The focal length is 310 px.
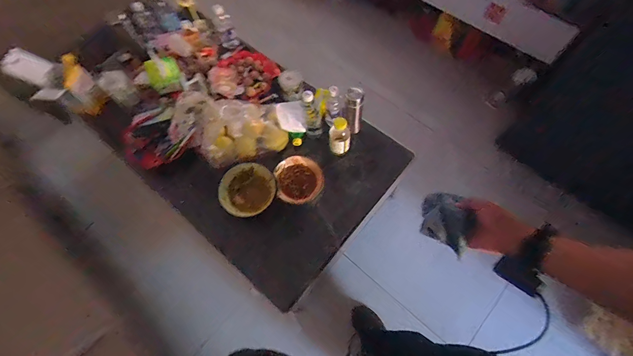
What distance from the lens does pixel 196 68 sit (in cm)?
118.9

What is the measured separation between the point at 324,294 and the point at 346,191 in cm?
49.4

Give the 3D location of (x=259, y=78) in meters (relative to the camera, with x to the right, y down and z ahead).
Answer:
(-0.221, -0.382, 1.213)

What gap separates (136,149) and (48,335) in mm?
740

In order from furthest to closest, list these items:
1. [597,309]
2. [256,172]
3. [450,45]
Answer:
[450,45] > [256,172] > [597,309]

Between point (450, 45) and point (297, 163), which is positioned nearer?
point (297, 163)

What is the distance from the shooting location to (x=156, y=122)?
42.38 inches

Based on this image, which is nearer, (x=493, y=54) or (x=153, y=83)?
(x=153, y=83)

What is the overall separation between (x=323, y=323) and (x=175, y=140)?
909 mm

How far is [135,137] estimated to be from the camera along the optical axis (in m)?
1.074

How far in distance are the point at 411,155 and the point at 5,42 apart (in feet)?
6.525

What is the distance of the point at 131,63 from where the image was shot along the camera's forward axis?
1.148 m

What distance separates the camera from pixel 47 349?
3.583ft

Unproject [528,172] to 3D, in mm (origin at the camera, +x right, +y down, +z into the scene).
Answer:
(1083, -29, 1606)

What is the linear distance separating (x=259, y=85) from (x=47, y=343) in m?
1.181

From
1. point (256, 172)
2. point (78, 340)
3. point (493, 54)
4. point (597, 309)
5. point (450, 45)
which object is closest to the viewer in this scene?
point (597, 309)

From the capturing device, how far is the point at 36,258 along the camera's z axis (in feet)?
3.956

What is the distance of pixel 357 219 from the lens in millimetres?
1105

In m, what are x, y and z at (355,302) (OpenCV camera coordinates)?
(0.162, 0.517, 1.305)

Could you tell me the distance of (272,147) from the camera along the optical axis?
1094mm

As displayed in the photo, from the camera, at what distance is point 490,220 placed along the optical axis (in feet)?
1.868

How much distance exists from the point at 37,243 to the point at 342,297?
1217 millimetres

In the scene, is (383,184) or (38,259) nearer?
(383,184)
